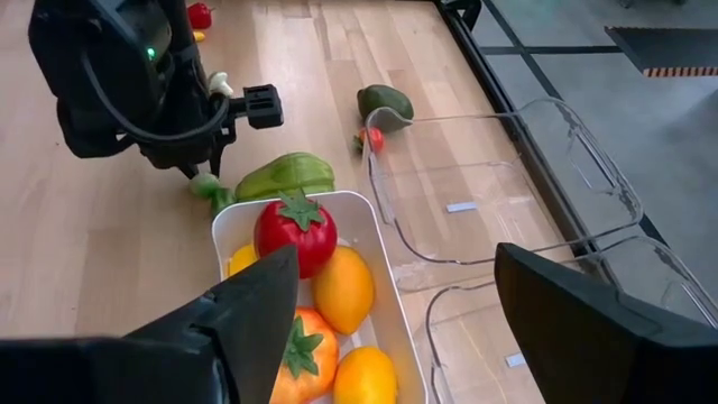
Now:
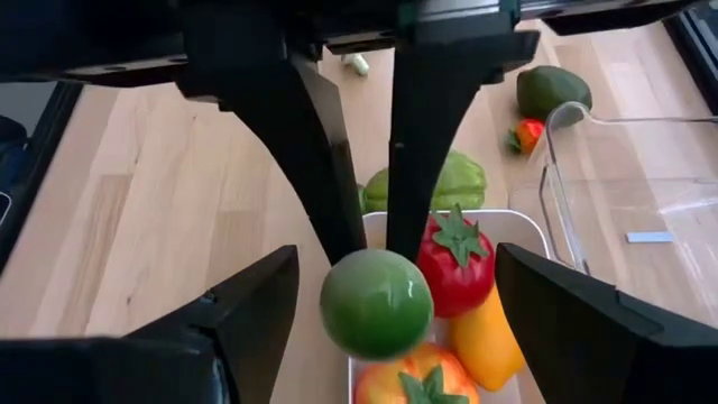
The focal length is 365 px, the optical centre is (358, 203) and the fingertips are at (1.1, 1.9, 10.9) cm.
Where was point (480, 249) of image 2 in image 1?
[320, 218]
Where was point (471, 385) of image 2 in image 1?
[329, 330]
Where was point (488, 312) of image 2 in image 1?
[335, 267]
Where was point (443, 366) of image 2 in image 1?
[302, 316]
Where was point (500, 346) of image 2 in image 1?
[349, 294]
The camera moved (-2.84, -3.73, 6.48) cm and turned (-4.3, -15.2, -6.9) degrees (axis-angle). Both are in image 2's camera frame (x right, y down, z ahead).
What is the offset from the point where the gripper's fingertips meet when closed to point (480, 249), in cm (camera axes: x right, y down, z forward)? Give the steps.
Match in image 1: (320, 218)
Lens distortion: small
Without the rotation = (320, 218) rotated by (4.3, 15.2, 6.9) degrees = (417, 192)
Disparity in x = 417 - 480 = -63 px
Pixels from centre = 417 - 358 = 59 px
Depth = (focal length × move right - pixels from centre × move ahead) / disparity = (365 × (-2.84) - 59 × 6.48) / (-63) = (-1036.6 - 382.32) / (-63) = -1418.92 / (-63) = 22.5 cm
Right of the camera = (x - centre x) × depth / focal length = (480 - 358) × 22.5 / 365 = 7.5 cm
Down from the camera = (y - centre y) × depth / focal length = (249 - 203) × 22.5 / 365 = 2.8 cm
From the fingertips = (right, down, depth) - fingertips = (7.5, 2.8, 22.5) - (1.1, 1.9, 10.9) = (6.4, 0.9, 11.6) cm
Between the fingers? no
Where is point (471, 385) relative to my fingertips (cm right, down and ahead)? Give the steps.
Match in image 1: (329, 330)
Lens distortion: small
Without the rotation = (329, 330) rotated by (4.3, 15.2, 6.9) degrees = (413, 302)
Disparity in y = 302 - 385 = -83 px
Pixels from centre = 302 - 203 = 99 px
Depth = (focal length × move down - pixels from centre × move ahead) / disparity = (365 × (-3.73) - 99 × 6.48) / (-83) = (-1361.45 - 641.52) / (-83) = -2002.97 / (-83) = 24.1 cm
Right of the camera ≈ 7.6 cm
Down from the camera ≈ 12.1 cm
From the fingertips = (right, down, depth) - fingertips = (7.6, 12.1, 24.1) - (1.1, 1.9, 10.9) = (6.5, 10.2, 13.2) cm
Between the fingers? no
